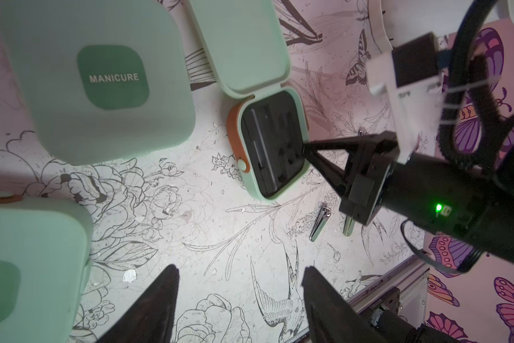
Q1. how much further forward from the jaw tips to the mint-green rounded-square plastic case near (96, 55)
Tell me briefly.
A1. 8.6 centimetres.

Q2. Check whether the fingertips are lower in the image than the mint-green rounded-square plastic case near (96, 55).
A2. Yes.

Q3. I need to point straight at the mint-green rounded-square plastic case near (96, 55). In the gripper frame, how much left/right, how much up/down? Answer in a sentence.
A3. The sideways and vertical offset from the gripper's axis to the mint-green rounded-square plastic case near (96, 55) is 9.8 centimetres to the left and 9.3 centimetres up.

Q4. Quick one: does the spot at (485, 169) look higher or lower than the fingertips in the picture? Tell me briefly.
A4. In the picture, the spot at (485, 169) appears higher than the fingertips.

